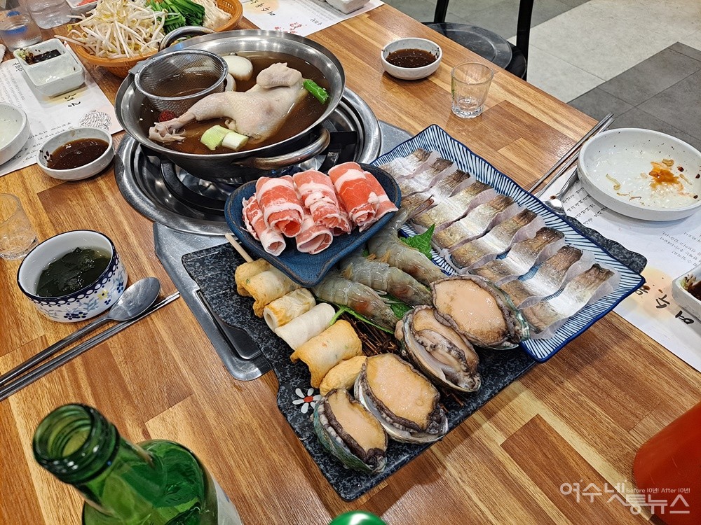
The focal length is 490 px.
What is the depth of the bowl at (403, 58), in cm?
80.5
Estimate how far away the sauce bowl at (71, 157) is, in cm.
66.3
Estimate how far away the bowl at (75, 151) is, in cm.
66.3
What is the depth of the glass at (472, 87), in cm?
71.9
